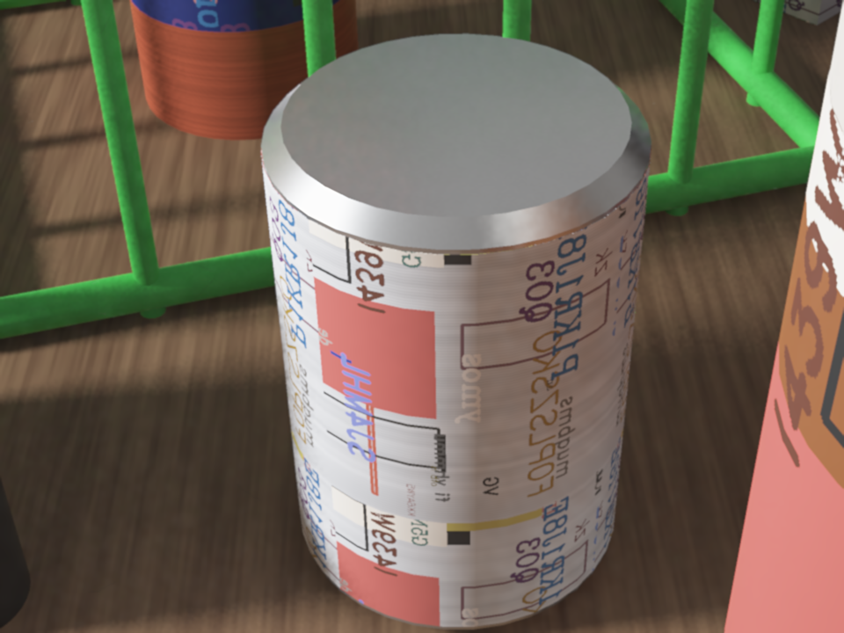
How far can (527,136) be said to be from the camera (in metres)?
0.256

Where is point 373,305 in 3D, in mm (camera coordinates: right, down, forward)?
(-9, -2, 248)

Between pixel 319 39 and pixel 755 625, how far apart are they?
0.637ft

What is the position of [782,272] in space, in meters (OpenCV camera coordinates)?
(0.105, -0.013, 0.403)

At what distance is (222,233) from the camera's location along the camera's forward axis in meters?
0.423

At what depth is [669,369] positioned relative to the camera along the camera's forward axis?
14.59 inches

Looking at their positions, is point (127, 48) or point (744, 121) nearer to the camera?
point (744, 121)

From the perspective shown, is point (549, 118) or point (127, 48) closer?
point (549, 118)

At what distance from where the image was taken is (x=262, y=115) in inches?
18.08

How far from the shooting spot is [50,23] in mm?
533

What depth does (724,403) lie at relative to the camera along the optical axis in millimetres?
360

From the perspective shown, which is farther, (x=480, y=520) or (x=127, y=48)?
(x=127, y=48)

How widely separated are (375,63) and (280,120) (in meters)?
0.027

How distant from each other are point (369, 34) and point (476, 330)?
11.64 inches

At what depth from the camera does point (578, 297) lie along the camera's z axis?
0.251 metres

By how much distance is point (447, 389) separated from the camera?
25.6 centimetres

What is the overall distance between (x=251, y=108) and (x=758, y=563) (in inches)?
11.13
